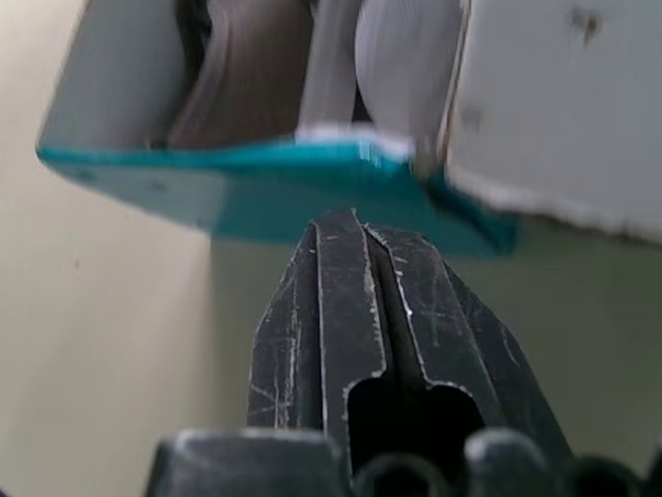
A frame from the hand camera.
Which is the more faraway one, pixel (x=164, y=368) or pixel (x=376, y=290)?
pixel (x=164, y=368)
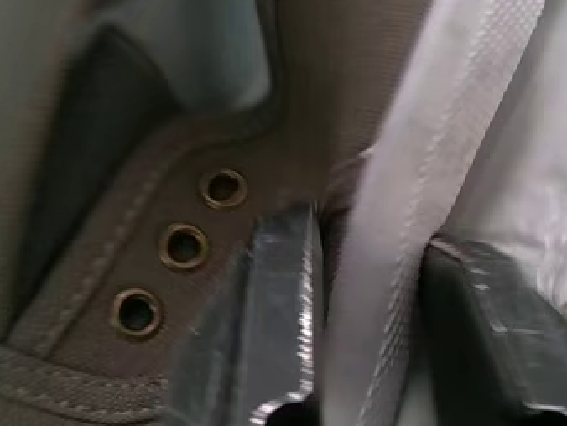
Which is the more faraway one, pixel (x=302, y=259) or pixel (x=411, y=10)?
pixel (x=411, y=10)
